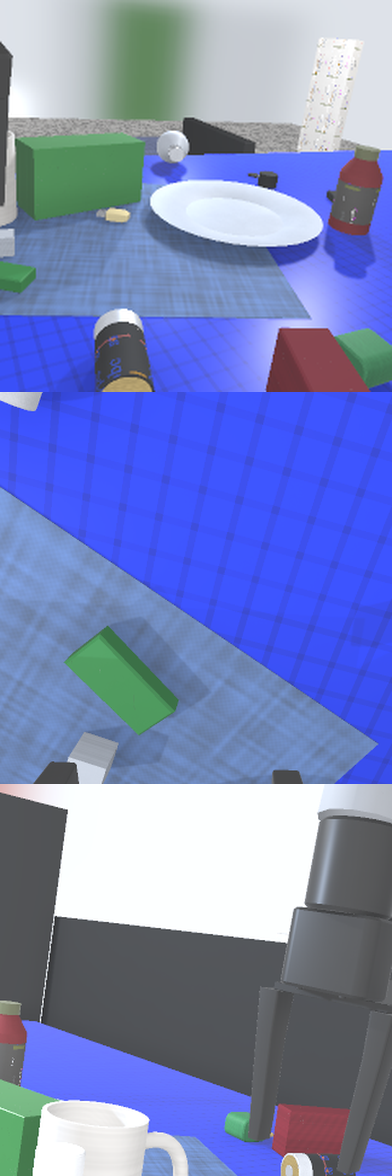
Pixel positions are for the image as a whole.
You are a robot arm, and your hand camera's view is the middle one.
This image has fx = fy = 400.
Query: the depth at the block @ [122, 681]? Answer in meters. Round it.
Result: 0.19 m.
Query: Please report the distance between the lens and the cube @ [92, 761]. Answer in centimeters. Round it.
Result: 20 cm.
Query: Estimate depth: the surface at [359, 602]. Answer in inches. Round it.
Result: 7 in.
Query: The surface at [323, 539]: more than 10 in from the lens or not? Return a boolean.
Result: False
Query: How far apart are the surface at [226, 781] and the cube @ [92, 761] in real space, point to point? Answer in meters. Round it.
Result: 0.07 m.
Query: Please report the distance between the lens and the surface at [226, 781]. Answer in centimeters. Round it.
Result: 22 cm.
